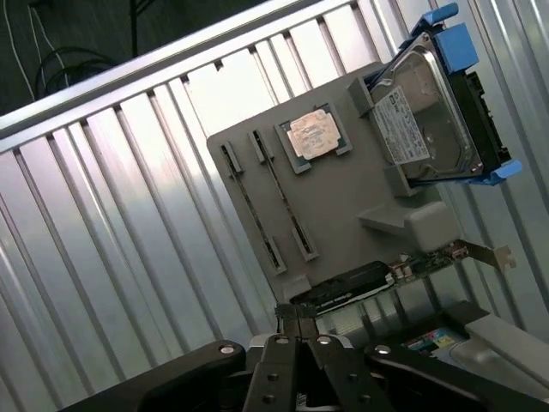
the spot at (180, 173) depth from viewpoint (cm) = 37
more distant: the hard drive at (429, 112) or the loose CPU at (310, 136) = loose CPU
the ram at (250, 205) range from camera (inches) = 14
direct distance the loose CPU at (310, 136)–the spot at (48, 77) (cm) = 126
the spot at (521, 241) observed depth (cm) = 38
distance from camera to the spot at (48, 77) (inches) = 47
